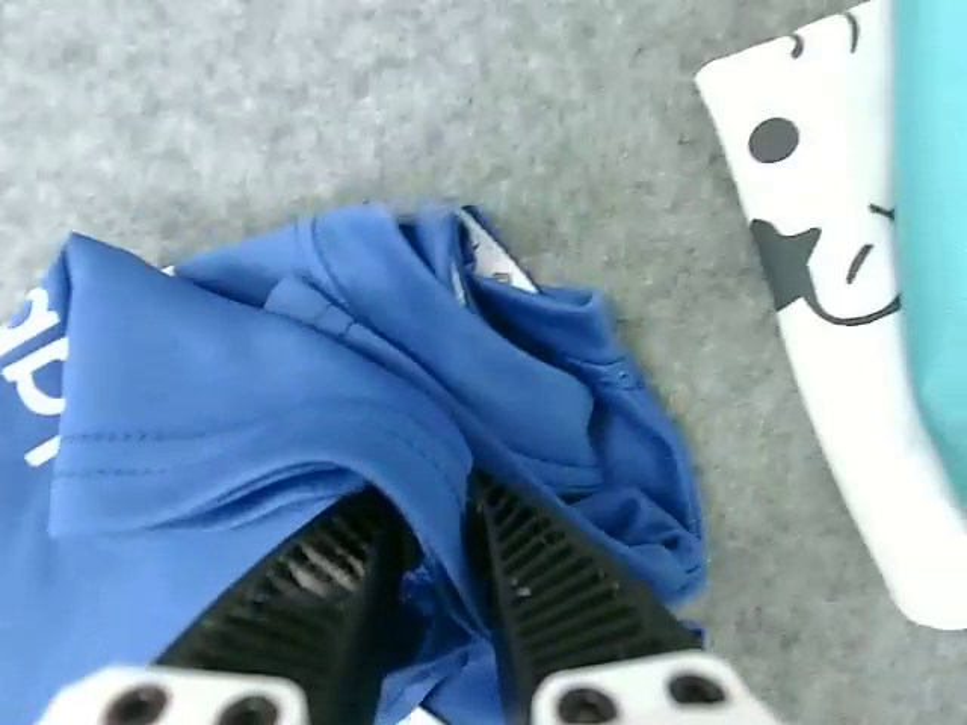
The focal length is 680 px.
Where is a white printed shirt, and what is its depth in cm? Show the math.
Location: (831, 257)
Edges: (792, 33), (866, 546)
Size in the image = sqrt((866 - 792)^2 + (546 - 33)^2) = 518 px
Physical size ≈ 12.4 cm
Distance from the camera = focal length * physical size / size in the image = 680 * 12.4 / 518 = 16.3 cm
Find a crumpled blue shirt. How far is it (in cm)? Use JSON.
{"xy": [274, 410], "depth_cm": 12.2}
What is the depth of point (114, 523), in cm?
12.1
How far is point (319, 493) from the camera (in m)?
0.121
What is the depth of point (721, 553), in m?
0.176
